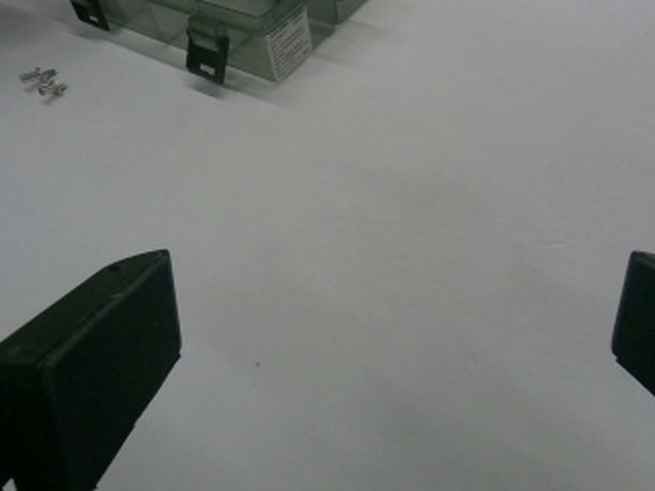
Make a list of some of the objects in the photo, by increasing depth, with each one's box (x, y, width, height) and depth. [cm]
small metal screw: [39, 80, 29, 16], 27.4 cm
small metal screw: [20, 68, 37, 14], 28.6 cm

